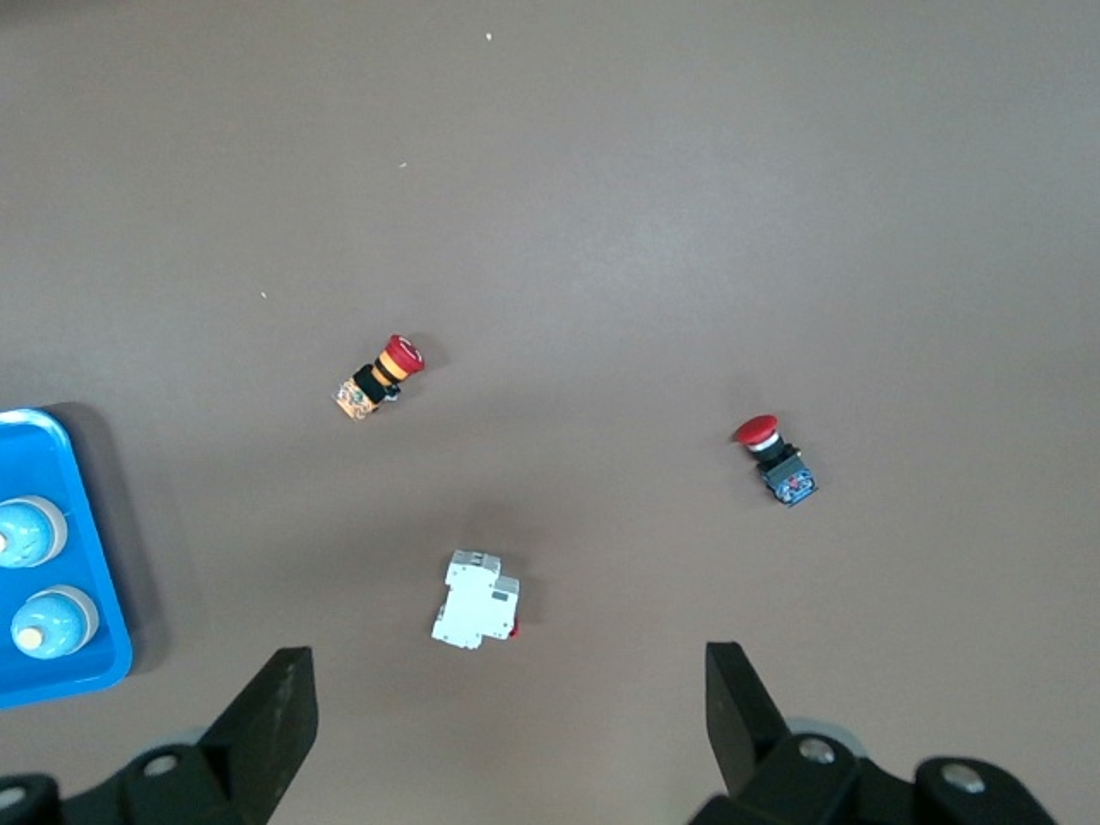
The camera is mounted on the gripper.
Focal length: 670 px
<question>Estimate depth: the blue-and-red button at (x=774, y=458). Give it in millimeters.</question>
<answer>580 millimeters or so.</answer>
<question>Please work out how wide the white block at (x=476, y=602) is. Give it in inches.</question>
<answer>Something like 2.5 inches.</answer>
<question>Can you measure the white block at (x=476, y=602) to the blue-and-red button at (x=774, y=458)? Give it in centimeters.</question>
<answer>Straight line: 29.0 centimeters.</answer>
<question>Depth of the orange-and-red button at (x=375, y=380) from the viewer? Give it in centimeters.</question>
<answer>Estimated at 56.6 centimeters.</answer>
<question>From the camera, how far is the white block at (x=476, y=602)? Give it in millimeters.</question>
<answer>Roughly 586 millimeters.</answer>
